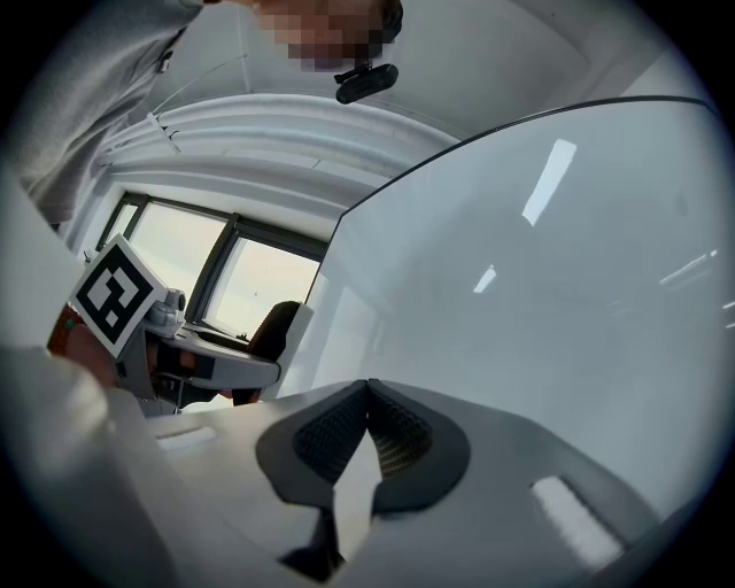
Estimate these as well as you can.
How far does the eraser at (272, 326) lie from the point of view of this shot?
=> It's about 163 millimetres away.
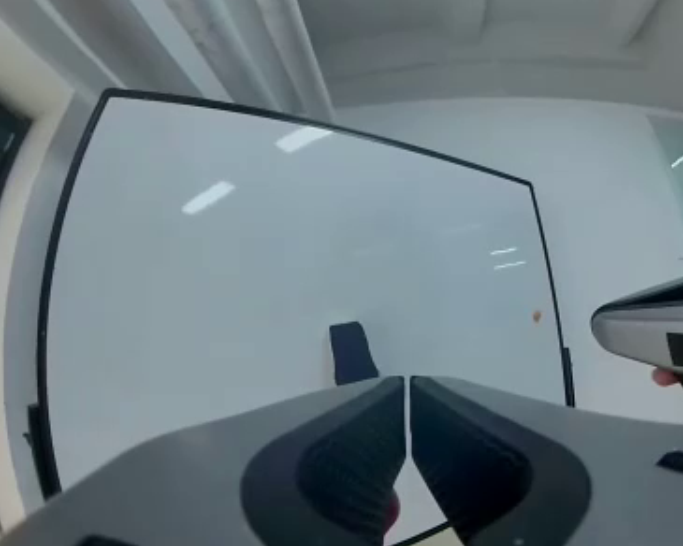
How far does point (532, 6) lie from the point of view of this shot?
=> It's about 1101 millimetres away.
